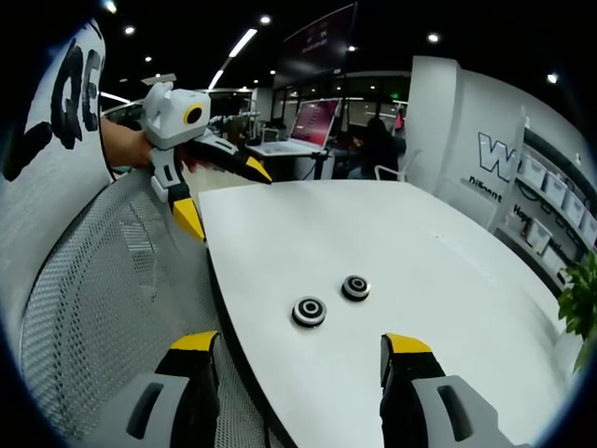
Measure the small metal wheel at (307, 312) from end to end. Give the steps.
Real size ~ 4.2 cm
Endpoints: (292, 312), (326, 312)
Size in pixels = 326 - 292 = 34 px
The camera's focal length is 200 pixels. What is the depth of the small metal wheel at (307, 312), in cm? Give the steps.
Distance = focal length * real size / size in pixels = 200 * 4.2 / 34 = 24.7 cm
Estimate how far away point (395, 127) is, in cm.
198.3
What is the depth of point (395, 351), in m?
0.08
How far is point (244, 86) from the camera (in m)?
3.88
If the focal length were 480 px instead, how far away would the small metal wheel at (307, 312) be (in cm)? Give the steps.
Distance = focal length * real size / size in pixels = 480 * 4.2 / 34 = 59.3 cm
